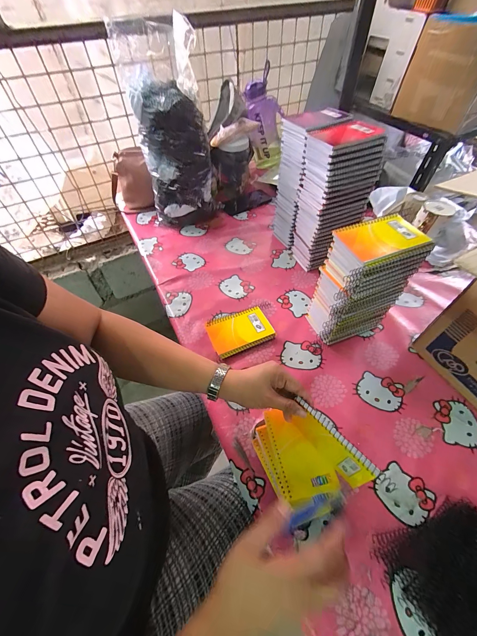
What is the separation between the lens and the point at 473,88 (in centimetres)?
73.0

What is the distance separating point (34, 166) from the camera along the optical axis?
2.638 feet

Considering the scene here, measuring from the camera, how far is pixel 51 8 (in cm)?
124.5

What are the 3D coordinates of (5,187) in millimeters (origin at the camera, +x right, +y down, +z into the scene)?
(-691, -383, 814)

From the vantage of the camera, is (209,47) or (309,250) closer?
(309,250)

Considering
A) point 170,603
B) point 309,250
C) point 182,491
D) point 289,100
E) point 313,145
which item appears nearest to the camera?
point 170,603

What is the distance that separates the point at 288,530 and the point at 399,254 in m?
0.396

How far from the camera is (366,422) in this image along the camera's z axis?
0.466m

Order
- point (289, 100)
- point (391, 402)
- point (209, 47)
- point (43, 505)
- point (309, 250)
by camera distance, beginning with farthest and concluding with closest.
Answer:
point (289, 100), point (209, 47), point (309, 250), point (391, 402), point (43, 505)

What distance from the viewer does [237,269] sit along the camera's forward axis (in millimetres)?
723

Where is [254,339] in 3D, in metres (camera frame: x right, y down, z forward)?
(0.033, 0.046, 0.559)

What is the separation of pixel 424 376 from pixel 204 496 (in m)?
0.463

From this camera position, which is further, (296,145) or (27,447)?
(296,145)

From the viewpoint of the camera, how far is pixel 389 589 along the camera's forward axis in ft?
1.079

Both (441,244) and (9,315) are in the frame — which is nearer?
(9,315)

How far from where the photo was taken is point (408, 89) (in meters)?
0.884

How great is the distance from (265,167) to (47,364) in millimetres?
1076

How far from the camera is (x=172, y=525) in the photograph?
0.376 meters

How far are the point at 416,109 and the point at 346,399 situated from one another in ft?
3.137

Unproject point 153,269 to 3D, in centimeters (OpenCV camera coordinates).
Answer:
(-22.7, -12.6, 72.3)

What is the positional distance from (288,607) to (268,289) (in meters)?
0.554

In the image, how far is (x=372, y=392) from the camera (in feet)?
1.646

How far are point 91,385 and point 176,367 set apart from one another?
13.3cm
